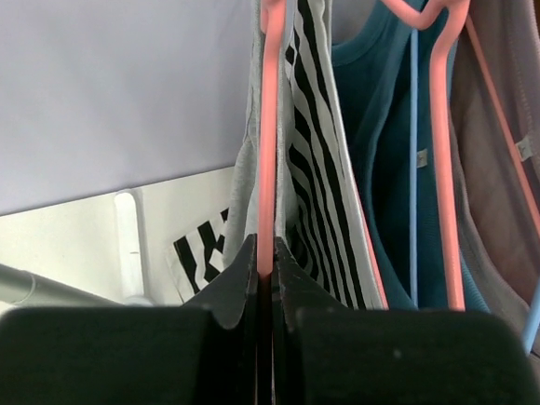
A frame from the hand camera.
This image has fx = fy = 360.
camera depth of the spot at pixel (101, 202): 0.56 m
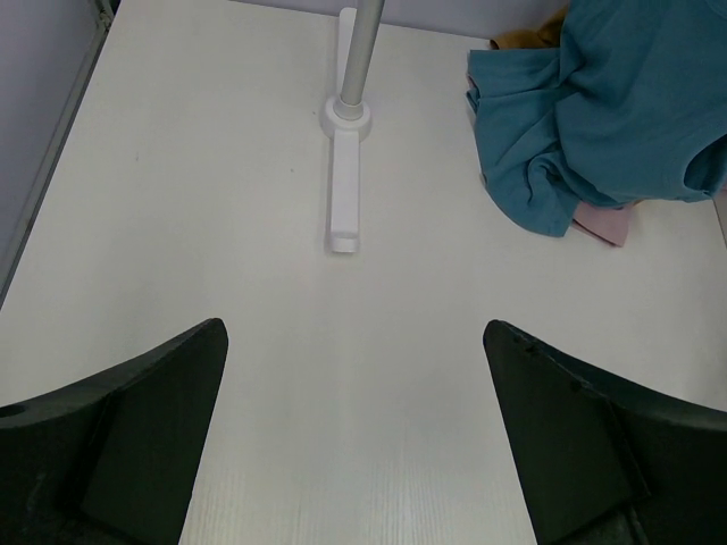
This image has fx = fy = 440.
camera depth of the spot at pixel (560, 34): 0.57 m
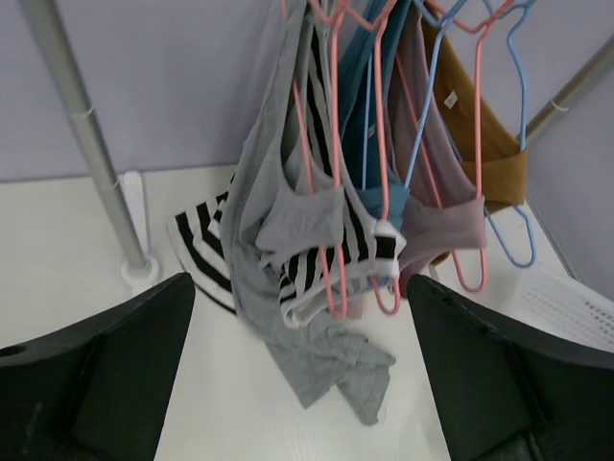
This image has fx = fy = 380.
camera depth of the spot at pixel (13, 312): 0.53 m
